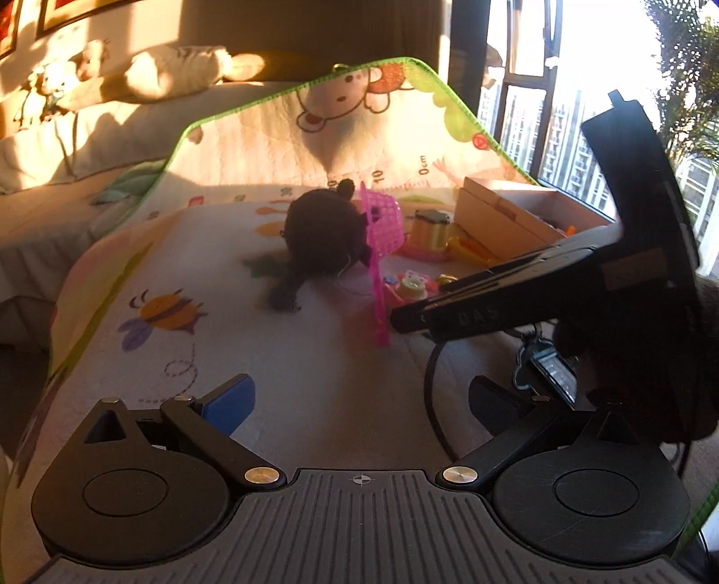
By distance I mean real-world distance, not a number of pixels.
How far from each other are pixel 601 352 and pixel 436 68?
1047mm

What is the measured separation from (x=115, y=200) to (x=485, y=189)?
796 millimetres

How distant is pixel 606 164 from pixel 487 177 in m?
0.658

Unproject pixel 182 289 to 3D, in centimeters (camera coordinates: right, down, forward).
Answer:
(-14.3, -0.6, 24.5)

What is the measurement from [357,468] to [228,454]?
0.100 metres

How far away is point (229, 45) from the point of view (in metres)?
1.008

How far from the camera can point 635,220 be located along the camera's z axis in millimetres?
94

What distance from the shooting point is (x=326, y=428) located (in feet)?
0.550

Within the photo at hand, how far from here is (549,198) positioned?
463 millimetres

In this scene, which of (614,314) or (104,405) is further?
(614,314)

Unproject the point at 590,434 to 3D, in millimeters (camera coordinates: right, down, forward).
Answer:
(58, 35, 65)

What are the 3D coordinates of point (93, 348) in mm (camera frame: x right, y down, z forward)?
(-191, 37, 183)

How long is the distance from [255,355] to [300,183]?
1.890ft

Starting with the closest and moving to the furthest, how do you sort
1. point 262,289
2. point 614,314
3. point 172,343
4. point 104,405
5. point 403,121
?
1. point 104,405
2. point 614,314
3. point 172,343
4. point 262,289
5. point 403,121

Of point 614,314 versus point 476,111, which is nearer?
point 614,314

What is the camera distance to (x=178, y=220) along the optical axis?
14.79 inches

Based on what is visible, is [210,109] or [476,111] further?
[476,111]

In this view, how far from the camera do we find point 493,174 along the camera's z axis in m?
0.684

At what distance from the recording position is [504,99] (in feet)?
9.322

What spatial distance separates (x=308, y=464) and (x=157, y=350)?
123 mm

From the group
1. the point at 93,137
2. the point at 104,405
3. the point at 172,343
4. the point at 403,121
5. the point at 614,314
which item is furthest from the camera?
the point at 93,137

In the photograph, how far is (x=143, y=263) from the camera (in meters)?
0.288

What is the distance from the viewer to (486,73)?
4.611ft
